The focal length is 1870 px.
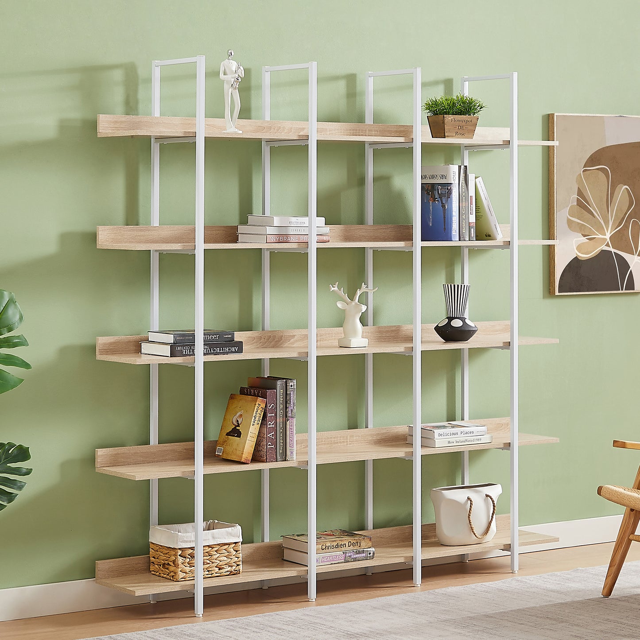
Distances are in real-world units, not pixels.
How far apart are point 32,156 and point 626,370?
3557 millimetres

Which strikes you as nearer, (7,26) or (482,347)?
(7,26)

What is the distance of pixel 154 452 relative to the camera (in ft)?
22.5

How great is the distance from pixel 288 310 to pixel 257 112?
2.59 ft

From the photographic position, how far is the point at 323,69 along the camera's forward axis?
7.51m

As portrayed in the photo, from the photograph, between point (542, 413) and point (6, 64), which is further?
point (542, 413)

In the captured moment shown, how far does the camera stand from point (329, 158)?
24.7 feet

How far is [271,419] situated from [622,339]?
2679 mm

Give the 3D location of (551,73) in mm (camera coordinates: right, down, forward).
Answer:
(1049, -1115, 8473)

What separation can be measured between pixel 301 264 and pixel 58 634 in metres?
1.90

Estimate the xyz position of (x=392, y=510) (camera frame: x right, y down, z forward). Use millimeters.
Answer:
(305, 802, 7898)

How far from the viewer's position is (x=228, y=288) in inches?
283

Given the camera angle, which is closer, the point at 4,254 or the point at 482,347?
the point at 4,254

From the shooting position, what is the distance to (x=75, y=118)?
6.64m

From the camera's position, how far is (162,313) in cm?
698

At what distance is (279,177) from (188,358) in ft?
3.76

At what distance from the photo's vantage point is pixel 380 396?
25.7 ft

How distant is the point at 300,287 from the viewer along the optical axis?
7448 millimetres

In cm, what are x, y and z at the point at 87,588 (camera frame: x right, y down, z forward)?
(-84, 97, 676)

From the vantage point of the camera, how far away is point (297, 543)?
711 centimetres

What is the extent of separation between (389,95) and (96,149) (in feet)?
5.09
